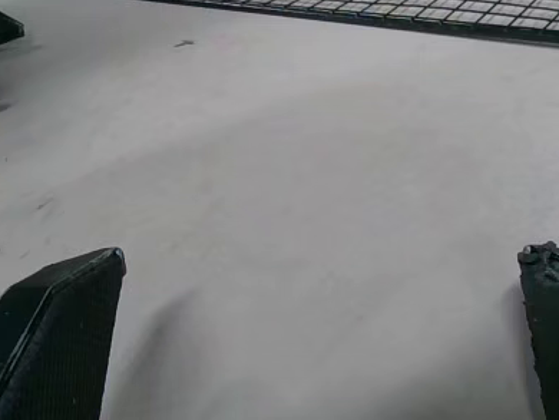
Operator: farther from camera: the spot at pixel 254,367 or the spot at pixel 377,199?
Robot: the spot at pixel 377,199
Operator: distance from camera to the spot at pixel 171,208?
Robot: 15.4 centimeters
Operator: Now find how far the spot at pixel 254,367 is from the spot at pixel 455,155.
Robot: 8.2 centimeters
